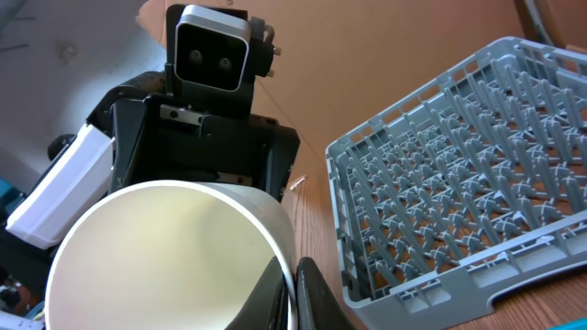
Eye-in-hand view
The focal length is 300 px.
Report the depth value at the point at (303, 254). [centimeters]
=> 71.5
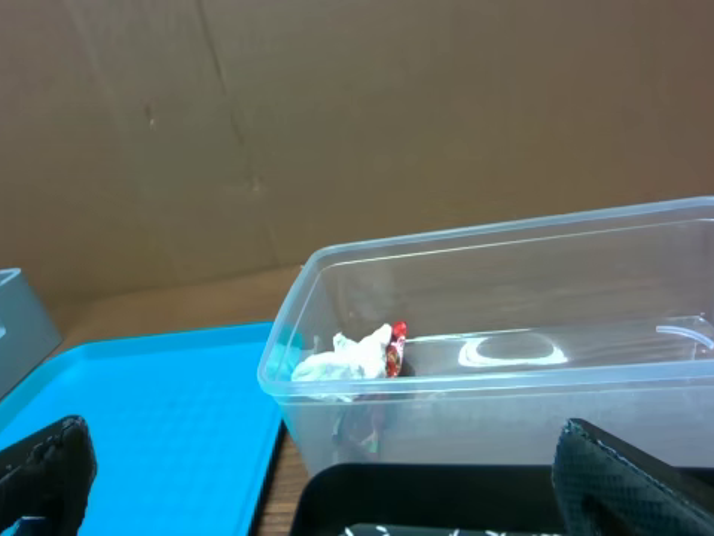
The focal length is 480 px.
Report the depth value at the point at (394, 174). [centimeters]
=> 57.6
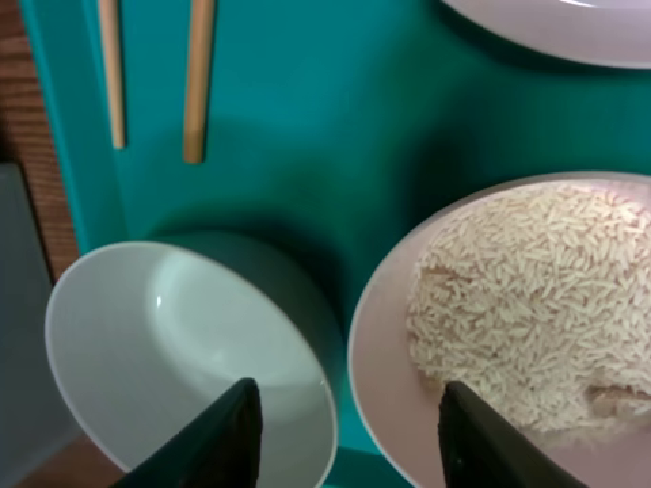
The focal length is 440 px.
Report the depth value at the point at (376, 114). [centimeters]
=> 15.5
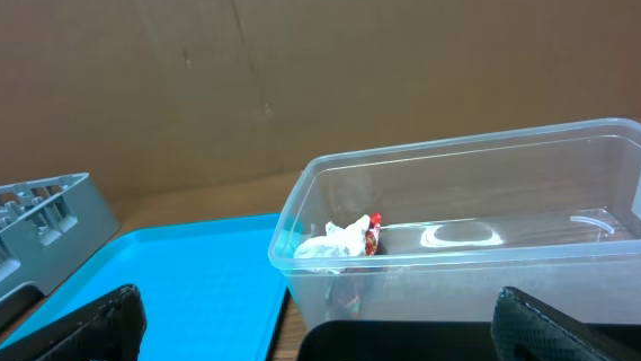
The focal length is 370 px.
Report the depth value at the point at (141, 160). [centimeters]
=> 66.9
